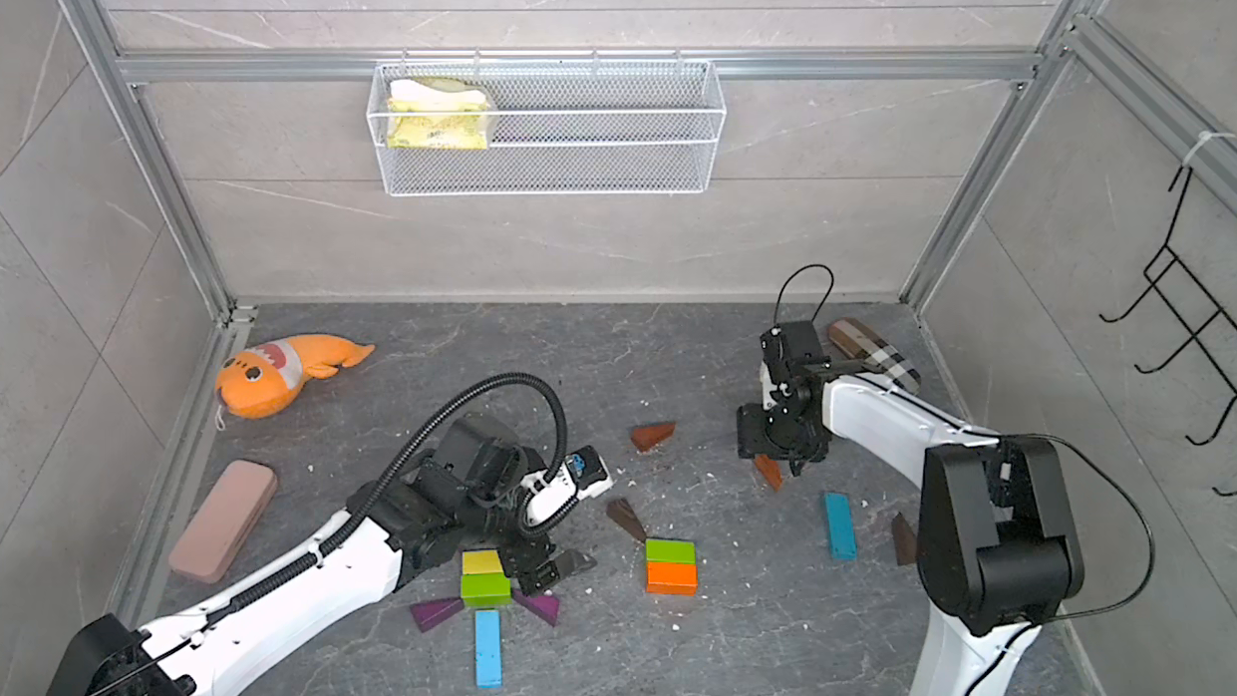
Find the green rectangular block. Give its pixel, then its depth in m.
(475, 588), 0.889 m
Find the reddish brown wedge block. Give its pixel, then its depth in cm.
(646, 436), 104.0 cm
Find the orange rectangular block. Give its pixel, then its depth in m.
(667, 578), 0.897 m
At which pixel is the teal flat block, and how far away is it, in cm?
(841, 518), 96.5 cm
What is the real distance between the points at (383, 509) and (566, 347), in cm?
63.1
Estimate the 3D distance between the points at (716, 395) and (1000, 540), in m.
0.59
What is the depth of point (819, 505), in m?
0.99
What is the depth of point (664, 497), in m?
1.00
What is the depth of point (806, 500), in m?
1.00
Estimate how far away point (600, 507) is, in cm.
98.3
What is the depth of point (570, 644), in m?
0.87
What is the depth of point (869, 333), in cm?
113.6
